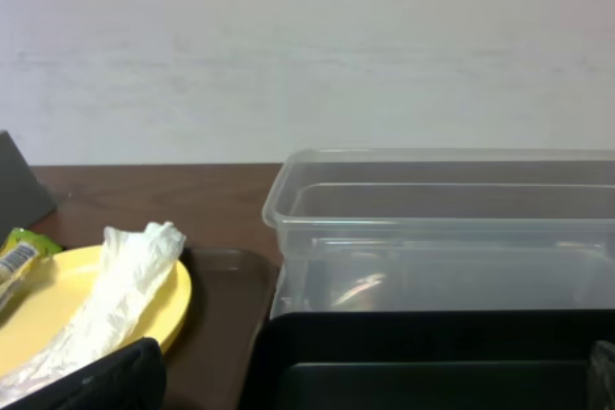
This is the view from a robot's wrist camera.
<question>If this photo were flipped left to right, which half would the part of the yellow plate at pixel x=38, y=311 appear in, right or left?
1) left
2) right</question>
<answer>2</answer>
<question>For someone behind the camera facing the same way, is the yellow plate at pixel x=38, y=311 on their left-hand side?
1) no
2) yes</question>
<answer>2</answer>
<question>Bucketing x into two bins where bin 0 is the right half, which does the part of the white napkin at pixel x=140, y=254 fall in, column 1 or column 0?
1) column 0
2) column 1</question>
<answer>2</answer>
